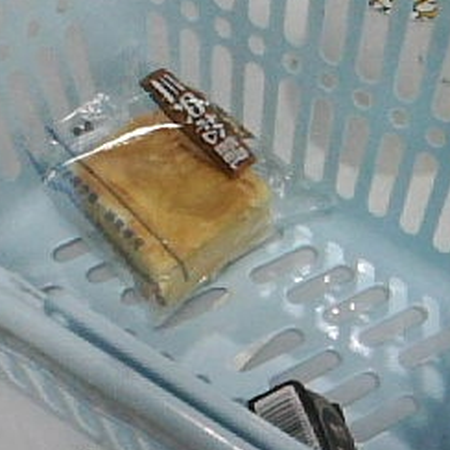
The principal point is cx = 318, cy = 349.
What is the 3D position of the bread relative to the camera, given as x, y, z in cm with axes x right, y down, z forward? [-6.4, -6.1, 42.0]
